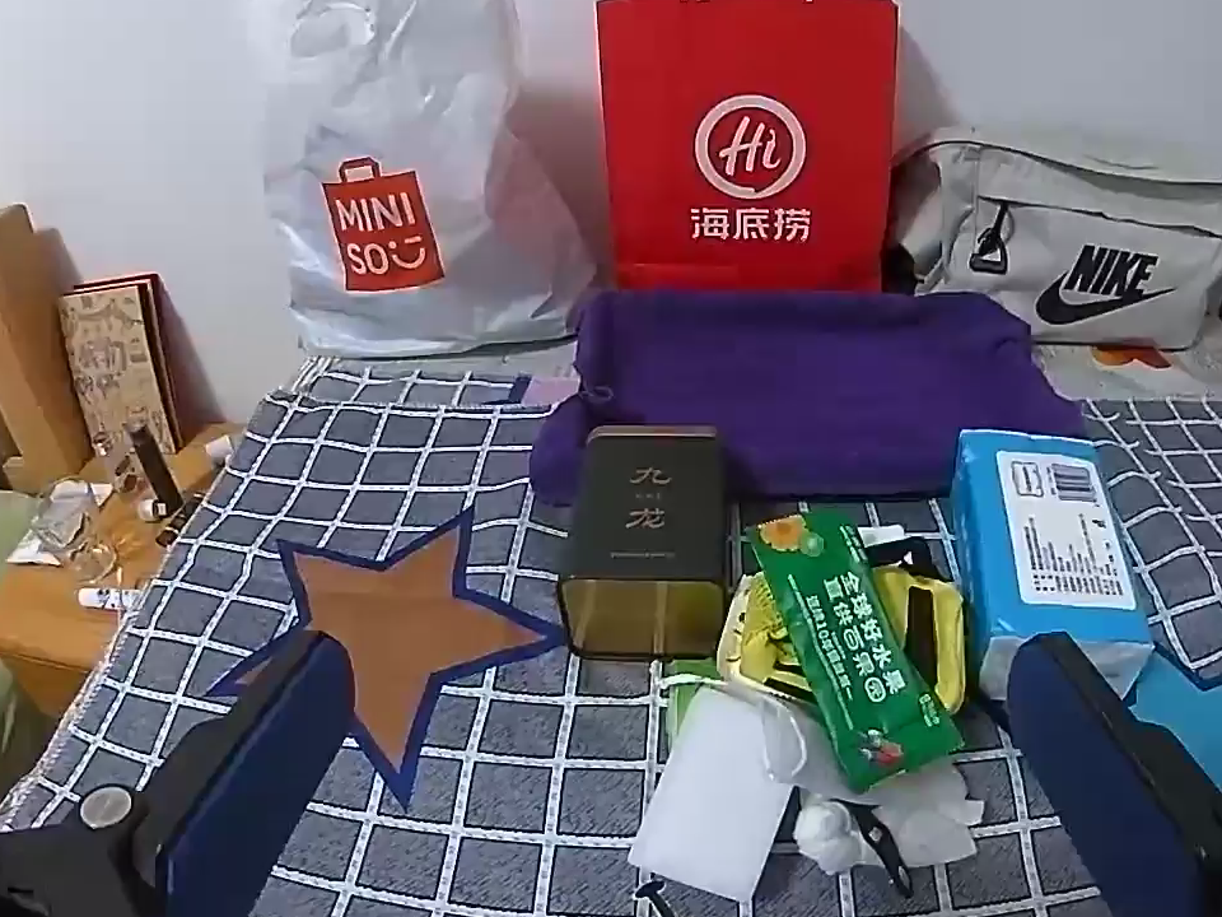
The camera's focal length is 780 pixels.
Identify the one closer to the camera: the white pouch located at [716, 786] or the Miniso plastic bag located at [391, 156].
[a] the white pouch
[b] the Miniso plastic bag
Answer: a
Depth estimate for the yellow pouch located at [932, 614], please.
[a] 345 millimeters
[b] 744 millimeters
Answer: a
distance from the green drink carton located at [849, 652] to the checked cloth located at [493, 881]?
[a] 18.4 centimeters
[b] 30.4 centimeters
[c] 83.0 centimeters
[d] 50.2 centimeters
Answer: a
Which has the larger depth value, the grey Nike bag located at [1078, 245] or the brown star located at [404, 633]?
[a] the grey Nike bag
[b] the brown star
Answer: a
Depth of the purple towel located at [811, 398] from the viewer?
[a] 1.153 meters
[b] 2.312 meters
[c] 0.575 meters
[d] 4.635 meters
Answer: c
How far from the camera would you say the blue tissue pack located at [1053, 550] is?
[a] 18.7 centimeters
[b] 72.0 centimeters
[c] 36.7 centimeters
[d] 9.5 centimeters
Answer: c
